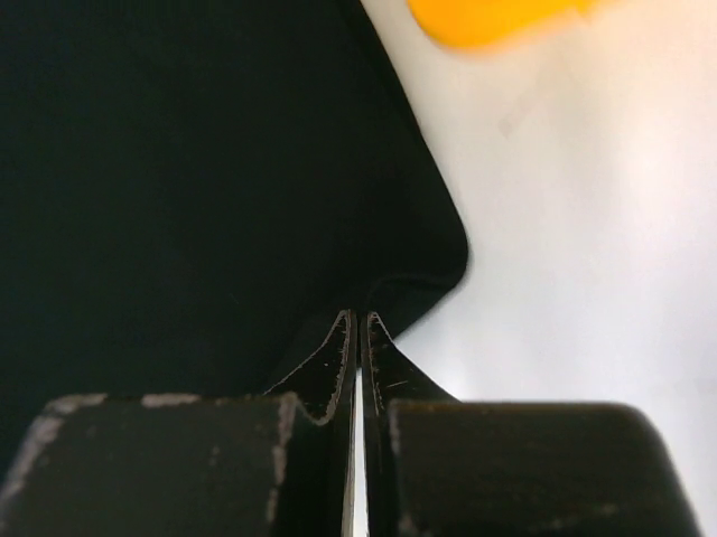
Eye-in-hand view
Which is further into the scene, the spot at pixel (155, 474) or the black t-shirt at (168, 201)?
The black t-shirt at (168, 201)

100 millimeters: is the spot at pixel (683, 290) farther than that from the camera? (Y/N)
Y

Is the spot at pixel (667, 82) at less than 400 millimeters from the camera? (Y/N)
Y

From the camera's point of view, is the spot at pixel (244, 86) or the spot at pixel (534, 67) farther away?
The spot at pixel (244, 86)

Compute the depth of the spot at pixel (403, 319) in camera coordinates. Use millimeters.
195 millimeters

